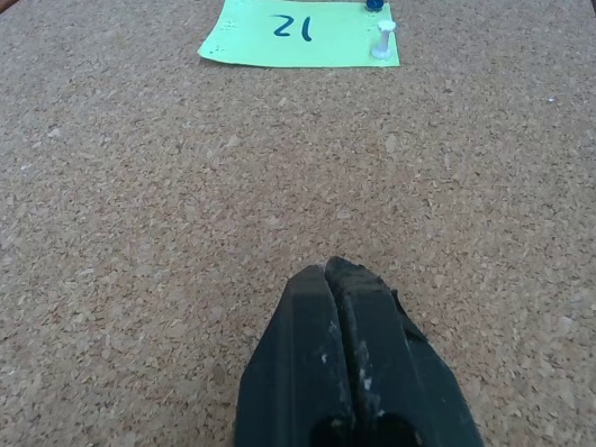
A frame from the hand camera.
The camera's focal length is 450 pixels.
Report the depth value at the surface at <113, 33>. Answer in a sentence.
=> It's 18.8 cm away.
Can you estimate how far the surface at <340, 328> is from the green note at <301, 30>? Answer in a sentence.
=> It comes to 14.6 cm.
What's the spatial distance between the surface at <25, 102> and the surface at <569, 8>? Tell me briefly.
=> Just about 21.7 cm.
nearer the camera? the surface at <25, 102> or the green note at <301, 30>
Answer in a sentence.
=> The closer one is the surface at <25, 102>.
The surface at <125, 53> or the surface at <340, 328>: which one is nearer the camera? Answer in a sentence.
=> The nearer one is the surface at <340, 328>.
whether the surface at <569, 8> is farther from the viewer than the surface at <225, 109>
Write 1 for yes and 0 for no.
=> 1
